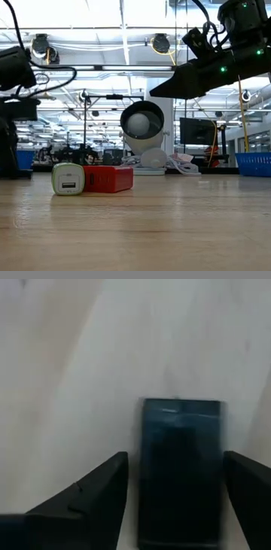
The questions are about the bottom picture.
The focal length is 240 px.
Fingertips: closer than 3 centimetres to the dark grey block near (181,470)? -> yes
